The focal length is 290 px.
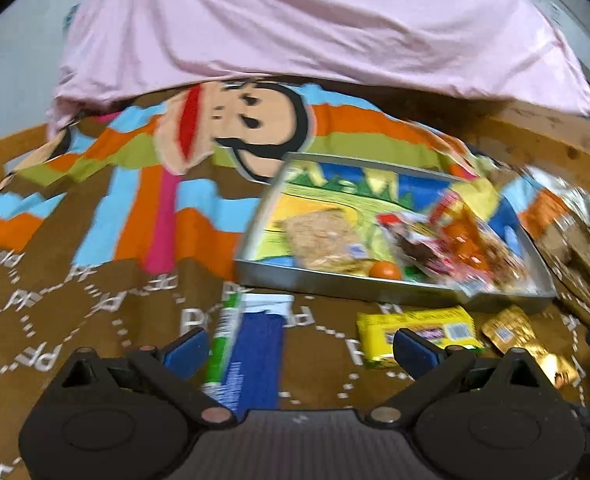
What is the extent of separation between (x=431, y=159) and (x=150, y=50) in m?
0.730

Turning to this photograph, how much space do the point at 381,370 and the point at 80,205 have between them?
0.388 meters

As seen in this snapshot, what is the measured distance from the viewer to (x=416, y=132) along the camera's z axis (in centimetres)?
56.3

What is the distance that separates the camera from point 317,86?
0.566m

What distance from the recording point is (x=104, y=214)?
303mm

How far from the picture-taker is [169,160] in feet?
1.297

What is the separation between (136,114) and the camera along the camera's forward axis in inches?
19.49

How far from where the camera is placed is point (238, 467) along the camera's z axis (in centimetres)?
3.9

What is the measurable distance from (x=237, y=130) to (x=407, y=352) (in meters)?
0.442

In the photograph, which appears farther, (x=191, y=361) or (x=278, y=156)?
(x=278, y=156)

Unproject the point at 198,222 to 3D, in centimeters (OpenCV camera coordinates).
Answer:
(-10.4, -2.0, 30.0)

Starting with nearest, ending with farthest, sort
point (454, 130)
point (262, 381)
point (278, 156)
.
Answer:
point (262, 381) < point (278, 156) < point (454, 130)

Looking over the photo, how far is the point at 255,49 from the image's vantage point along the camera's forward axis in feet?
1.850

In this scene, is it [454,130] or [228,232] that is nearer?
[228,232]

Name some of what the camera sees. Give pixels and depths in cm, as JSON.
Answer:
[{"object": "blue pack", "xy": [257, 353], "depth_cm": 19.3}, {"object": "green stick", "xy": [221, 337], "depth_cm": 21.0}]

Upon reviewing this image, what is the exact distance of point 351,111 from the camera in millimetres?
528

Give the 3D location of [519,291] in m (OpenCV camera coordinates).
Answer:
(0.242, 0.051, 0.238)

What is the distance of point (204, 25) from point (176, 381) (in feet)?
2.590
